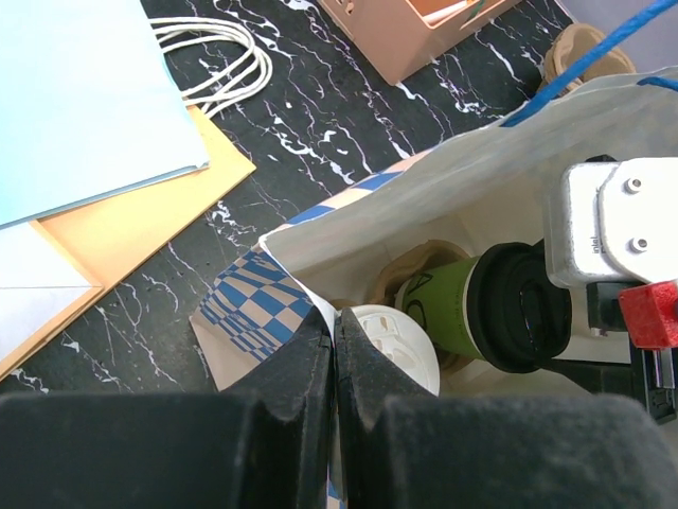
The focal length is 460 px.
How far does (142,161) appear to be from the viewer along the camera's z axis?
14.57 inches

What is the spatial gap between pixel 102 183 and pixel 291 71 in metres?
0.211

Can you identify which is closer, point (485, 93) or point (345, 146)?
point (345, 146)

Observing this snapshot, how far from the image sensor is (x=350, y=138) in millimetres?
454

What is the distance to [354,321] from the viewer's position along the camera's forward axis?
0.124 metres

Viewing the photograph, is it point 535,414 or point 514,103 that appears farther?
point 514,103

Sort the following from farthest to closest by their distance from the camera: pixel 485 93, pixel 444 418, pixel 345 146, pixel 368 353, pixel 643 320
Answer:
pixel 485 93 > pixel 345 146 > pixel 643 320 > pixel 368 353 > pixel 444 418

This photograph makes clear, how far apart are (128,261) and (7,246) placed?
3.24 inches

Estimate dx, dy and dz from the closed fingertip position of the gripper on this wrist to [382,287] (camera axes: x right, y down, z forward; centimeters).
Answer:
(3.8, 0.8, 23.0)

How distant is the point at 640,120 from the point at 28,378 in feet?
1.368

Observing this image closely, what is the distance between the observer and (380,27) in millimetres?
446

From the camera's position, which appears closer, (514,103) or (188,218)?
(188,218)

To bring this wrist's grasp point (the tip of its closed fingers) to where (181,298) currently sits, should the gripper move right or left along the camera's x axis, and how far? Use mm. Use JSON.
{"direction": "left", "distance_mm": 124}

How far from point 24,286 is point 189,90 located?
0.207 metres

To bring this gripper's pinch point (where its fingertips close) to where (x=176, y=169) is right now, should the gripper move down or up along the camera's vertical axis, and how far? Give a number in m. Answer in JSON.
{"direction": "up", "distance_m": 0.089}

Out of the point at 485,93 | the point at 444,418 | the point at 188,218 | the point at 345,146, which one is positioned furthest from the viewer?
the point at 485,93

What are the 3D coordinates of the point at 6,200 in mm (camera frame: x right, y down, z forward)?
(-243, -39, 332)

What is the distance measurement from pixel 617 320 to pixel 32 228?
374mm

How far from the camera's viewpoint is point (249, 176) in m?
0.412

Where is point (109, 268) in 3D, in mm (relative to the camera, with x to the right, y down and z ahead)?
(-177, 11, 352)

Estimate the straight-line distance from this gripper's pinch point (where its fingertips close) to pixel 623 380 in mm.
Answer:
133

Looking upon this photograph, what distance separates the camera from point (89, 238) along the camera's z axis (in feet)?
1.158

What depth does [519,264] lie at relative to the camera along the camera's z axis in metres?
0.303

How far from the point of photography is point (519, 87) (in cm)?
54.1

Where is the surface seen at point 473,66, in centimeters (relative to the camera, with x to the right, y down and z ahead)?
(15.5, -21.7, 52.8)

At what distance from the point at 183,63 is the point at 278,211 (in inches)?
6.46

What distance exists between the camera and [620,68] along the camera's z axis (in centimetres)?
53.1
